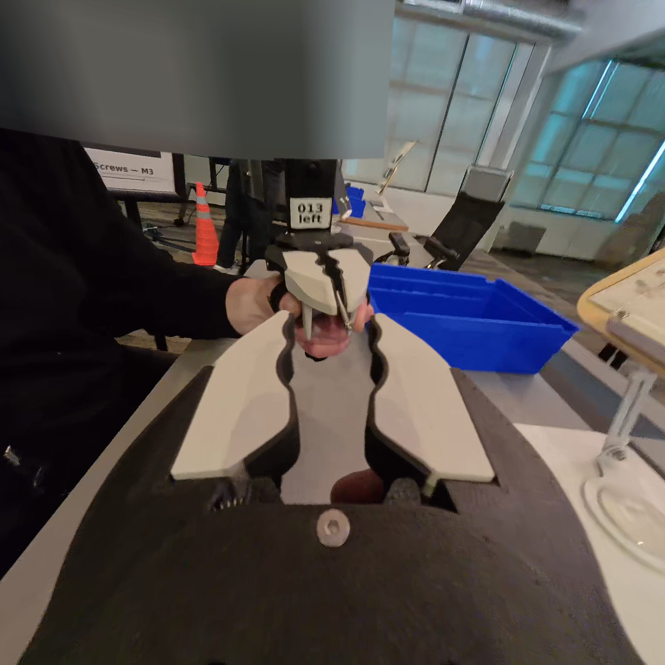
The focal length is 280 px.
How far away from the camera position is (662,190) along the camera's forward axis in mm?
4468

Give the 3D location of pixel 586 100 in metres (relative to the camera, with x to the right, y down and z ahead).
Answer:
(3.701, -3.383, 4.064)

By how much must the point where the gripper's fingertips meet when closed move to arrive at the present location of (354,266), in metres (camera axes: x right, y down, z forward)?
(0.015, -0.040, 0.057)

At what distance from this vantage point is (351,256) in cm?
22.2

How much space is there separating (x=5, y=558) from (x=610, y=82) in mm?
6741

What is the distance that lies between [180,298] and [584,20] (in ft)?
18.286

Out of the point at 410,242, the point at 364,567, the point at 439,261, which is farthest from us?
the point at 410,242

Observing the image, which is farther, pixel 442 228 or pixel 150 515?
pixel 442 228

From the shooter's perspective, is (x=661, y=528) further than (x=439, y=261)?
No

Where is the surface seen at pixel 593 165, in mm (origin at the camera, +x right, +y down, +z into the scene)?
(4200, -2690, 4490)

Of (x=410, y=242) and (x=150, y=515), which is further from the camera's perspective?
(x=410, y=242)

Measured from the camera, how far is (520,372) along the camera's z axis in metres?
0.469

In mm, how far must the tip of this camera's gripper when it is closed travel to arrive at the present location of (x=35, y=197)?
300

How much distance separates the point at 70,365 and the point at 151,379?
0.602 ft

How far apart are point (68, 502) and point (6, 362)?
119 mm

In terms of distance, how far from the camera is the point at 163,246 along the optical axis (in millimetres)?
3042

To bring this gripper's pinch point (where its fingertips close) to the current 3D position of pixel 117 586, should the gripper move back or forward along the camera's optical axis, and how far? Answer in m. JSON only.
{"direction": "back", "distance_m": 0.099}

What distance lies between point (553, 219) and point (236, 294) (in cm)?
619.7

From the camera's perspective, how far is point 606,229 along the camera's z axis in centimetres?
482.9

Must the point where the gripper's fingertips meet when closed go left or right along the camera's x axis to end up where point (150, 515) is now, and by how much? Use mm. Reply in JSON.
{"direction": "left", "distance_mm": 37}

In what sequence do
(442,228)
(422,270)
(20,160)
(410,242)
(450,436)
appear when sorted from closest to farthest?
(450,436) → (20,160) → (422,270) → (442,228) → (410,242)

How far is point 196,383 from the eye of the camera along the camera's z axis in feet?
0.282

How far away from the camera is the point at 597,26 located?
3.108m

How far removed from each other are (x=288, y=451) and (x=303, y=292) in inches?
4.75

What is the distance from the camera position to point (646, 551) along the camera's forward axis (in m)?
0.245

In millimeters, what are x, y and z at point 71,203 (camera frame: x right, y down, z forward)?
(-254, -126, 271)

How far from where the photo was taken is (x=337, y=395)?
1.217 feet
